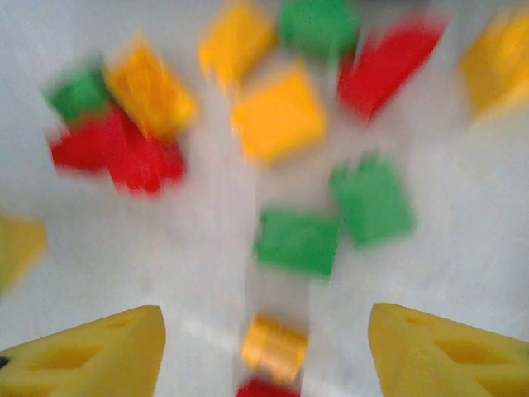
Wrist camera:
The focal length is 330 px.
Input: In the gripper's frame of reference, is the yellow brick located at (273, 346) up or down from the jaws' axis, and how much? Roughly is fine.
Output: down 7 cm
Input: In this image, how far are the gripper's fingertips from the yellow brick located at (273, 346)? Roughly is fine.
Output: ~8 cm
